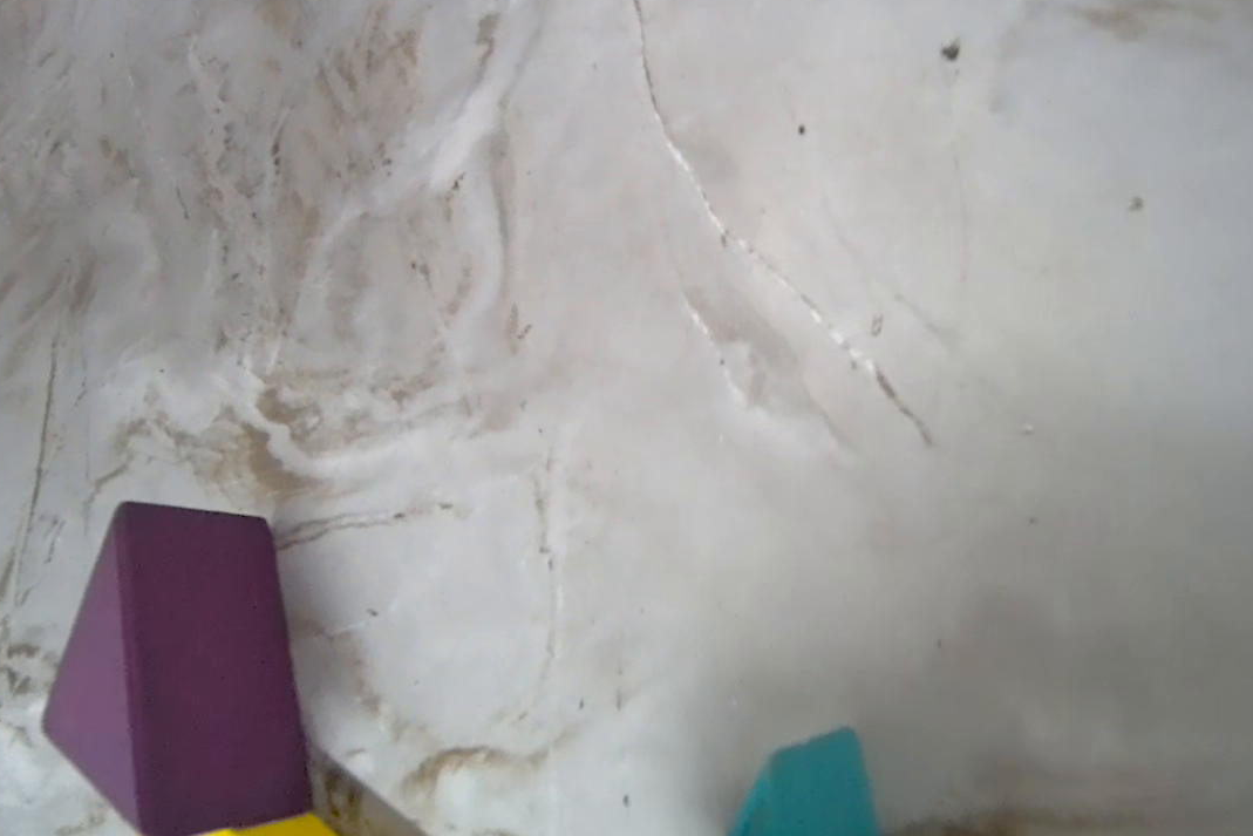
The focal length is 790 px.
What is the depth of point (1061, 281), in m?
0.102
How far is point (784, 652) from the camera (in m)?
0.111
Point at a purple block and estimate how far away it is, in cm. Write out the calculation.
Pixel: (171, 712)
Edges: (137, 503), (190, 834)
Size in the image = √((190 - 137)² + (834 - 503)²) = 335 px
Actual size ≈ 5.6 cm
Depth = focal length × actual size / size in the image = 790 × 5.6 / 335 = 13.2 cm
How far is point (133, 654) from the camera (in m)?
0.134
